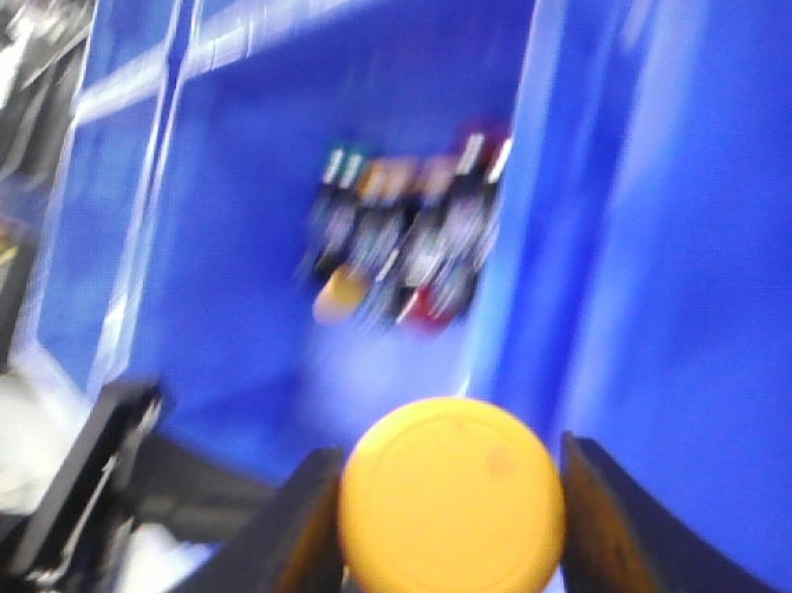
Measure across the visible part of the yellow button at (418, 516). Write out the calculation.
Real span ≈ 2.9 cm
Edges: (340, 516), (563, 516)
Span in the image = 563 − 340 = 223 px
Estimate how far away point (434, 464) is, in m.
0.10
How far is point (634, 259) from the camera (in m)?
0.20
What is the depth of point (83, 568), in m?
0.21
